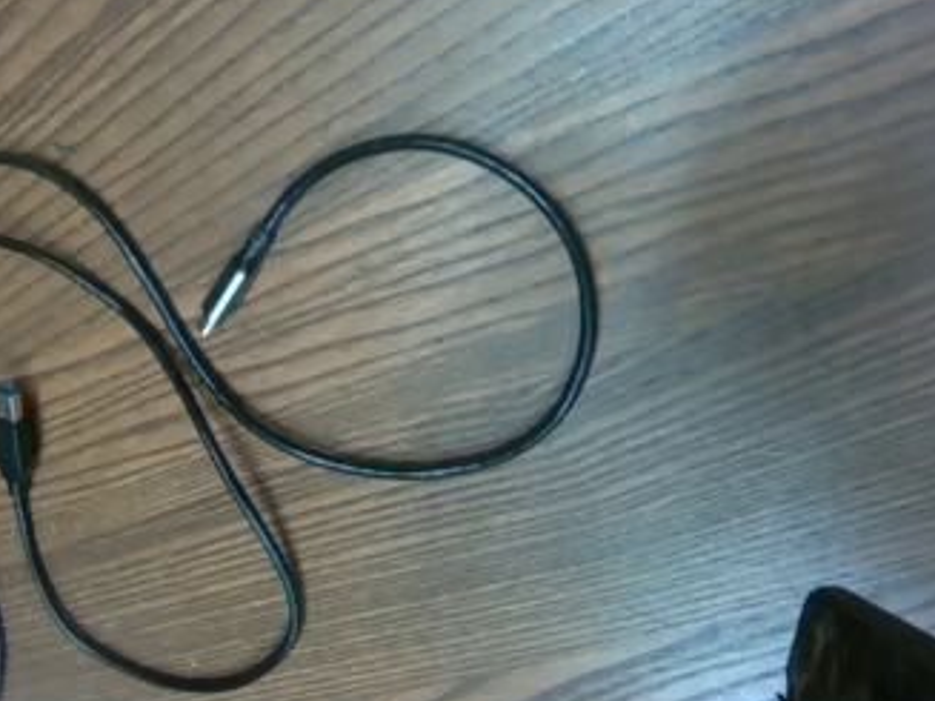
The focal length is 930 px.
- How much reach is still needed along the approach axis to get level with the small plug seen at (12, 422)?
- Along the gripper's pointing direction, the small plug seen at (12, 422) lies ahead of the fingertips by 23.4 cm.
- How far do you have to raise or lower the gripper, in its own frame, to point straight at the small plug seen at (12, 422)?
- For the arm to point straight at the small plug seen at (12, 422), its up/down shift in gripper coordinates is 12.5 cm down.
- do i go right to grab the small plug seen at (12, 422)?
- Nope.
